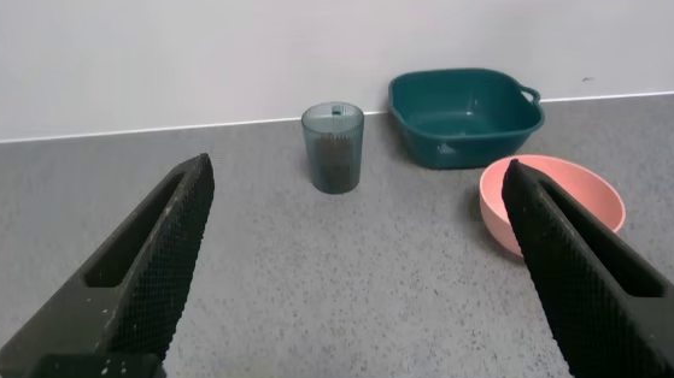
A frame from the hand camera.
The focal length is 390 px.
Estimate how far from the lens the point at (214, 361) is.
The distance from the camera to the point at (214, 361) is 38.3 centimeters.

Estimate how far from the lens the point at (427, 7) is.
The distance from the camera to the point at (427, 7) is 63.4 centimeters.

Estimate how far from the lens the point at (415, 143) is.
The distance from the camera to the point at (415, 143) is 56.2 centimeters.

Estimate how far from the lens the point at (519, 343) is.
The distance from the camera to the point at (519, 343) is 38.7 centimeters.

